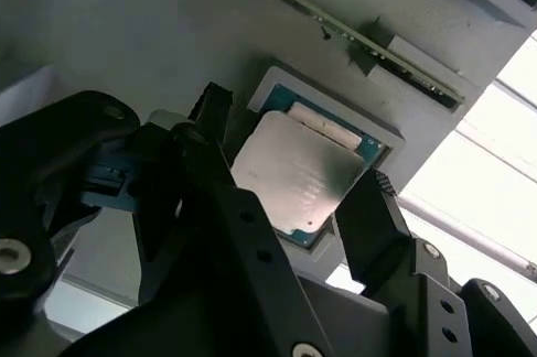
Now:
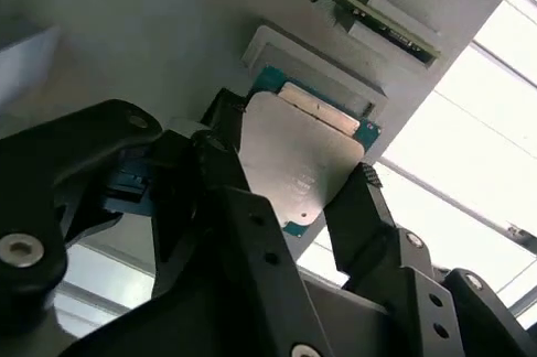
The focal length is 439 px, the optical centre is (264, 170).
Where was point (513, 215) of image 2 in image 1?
[533, 254]
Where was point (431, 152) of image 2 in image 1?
[449, 192]
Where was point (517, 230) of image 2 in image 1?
[536, 268]
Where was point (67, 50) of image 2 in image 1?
[63, 90]
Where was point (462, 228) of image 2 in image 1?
[480, 268]
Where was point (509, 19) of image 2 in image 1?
[535, 55]
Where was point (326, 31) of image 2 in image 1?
[341, 70]
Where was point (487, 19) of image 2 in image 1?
[512, 57]
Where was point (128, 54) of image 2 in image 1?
[128, 95]
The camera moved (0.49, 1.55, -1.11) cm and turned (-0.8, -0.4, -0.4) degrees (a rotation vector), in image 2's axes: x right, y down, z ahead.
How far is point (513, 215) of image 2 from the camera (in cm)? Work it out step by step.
In image 1: (533, 254)
Lens distortion: small
Without the rotation = (533, 254) rotated by (0.8, 0.4, 0.4) degrees = (536, 250)
Parallax in y = 250 - 215 = 35 px
Pixels from centre = 250 - 170 = 80 px
Depth = (focal length * move down - pixels from centre * move ahead) / parallax = (439 * 1.55 - 80 * (-1.11)) / 35 = (680.45 - (-88.8)) / 35 = 769.25 / 35 = 22.0 cm
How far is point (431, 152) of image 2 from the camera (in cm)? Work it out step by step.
In image 1: (449, 192)
Lens distortion: small
Without the rotation = (449, 192) rotated by (0.8, 0.4, 0.4) degrees = (452, 187)
Parallax in y = 187 - 152 = 35 px
Pixels from centre = 187 - 170 = 17 px
Depth = (focal length * move down - pixels from centre * move ahead) / parallax = (439 * 1.55 - 17 * (-1.11)) / 35 = (680.45 - (-18.87)) / 35 = 699.32 / 35 = 20.0 cm
